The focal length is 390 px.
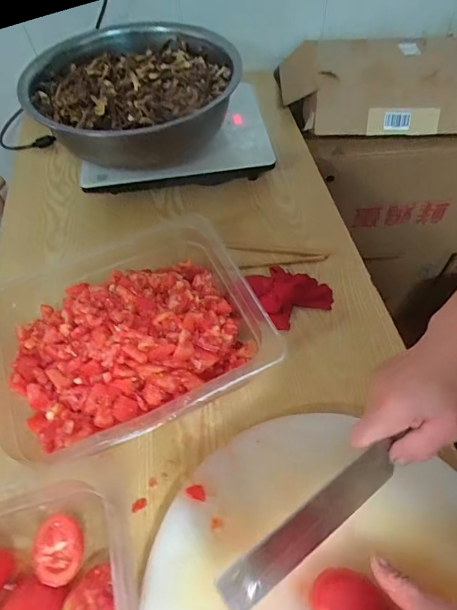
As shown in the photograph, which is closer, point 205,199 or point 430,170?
point 205,199

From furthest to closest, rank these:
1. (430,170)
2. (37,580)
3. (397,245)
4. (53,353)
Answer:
(397,245) → (430,170) → (53,353) → (37,580)

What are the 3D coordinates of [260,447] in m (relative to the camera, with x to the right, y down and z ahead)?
(0.037, 0.164, 0.454)

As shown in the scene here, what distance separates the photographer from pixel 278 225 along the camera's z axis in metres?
0.687

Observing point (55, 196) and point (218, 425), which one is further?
point (55, 196)

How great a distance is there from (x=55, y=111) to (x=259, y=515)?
2.201ft

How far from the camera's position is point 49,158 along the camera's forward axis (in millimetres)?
809

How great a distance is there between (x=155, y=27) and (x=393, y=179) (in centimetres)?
58.0

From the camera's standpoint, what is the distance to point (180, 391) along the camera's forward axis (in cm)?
44.9

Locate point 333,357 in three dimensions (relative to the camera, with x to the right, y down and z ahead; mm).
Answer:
(142, 71, 535)

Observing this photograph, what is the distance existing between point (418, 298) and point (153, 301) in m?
1.053

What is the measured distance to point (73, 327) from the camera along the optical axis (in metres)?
0.486

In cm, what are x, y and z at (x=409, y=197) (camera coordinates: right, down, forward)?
(43.0, -25.5, 93.7)

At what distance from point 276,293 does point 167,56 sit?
53.0cm

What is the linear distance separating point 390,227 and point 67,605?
98.9 cm

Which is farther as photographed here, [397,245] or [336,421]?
[397,245]

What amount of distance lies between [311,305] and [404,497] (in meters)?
0.269

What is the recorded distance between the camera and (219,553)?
1.286 feet

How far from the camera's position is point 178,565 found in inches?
15.15

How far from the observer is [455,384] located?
0.312 metres

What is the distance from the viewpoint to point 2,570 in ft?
1.281

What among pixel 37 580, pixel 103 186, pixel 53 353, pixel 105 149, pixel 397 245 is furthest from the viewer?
pixel 397 245

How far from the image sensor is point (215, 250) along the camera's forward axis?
22.40 inches
